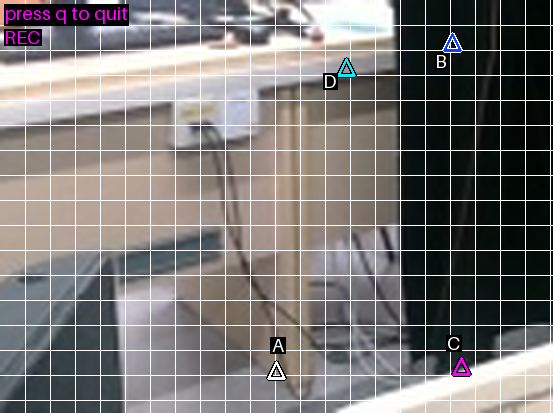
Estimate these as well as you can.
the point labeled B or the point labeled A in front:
the point labeled B
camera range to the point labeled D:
1.70 m
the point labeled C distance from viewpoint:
1.63 m
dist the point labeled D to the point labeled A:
0.66 m
